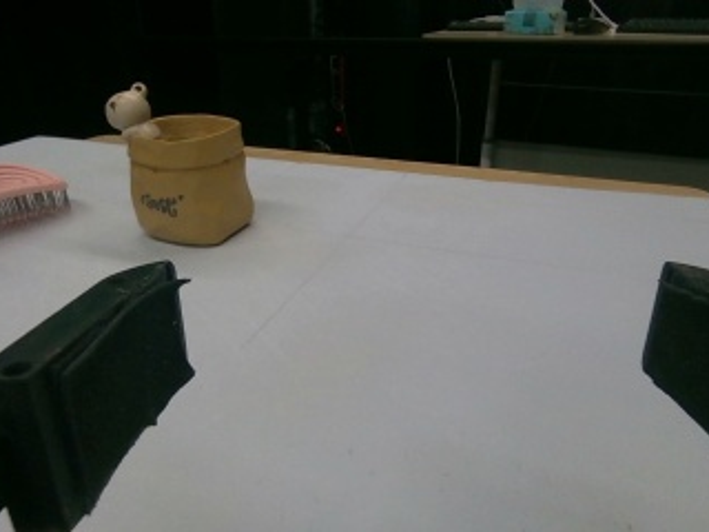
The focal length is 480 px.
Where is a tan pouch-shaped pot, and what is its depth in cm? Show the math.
Location: (191, 185)
Endpoints: (132, 178), (242, 145)
Span in the image = sqrt((242 - 132)^2 + (178 - 145)^2) = 115 px
Real span: about 7.8 cm
Depth = focal length * real span / span in the image = 480 * 7.8 / 115 = 32.6 cm
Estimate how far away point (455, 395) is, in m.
0.210
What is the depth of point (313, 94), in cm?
205.1
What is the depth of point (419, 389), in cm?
21.4
